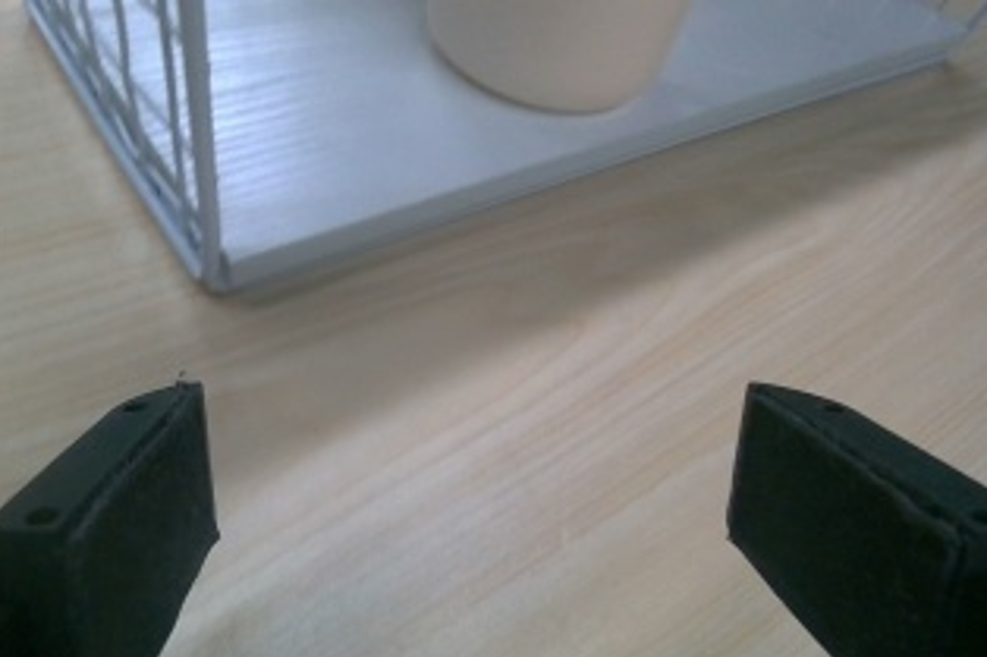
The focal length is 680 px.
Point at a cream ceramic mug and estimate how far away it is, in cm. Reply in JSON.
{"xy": [557, 55], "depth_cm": 20.8}
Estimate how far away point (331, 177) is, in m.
0.189
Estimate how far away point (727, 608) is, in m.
0.150
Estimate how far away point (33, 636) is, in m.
0.066
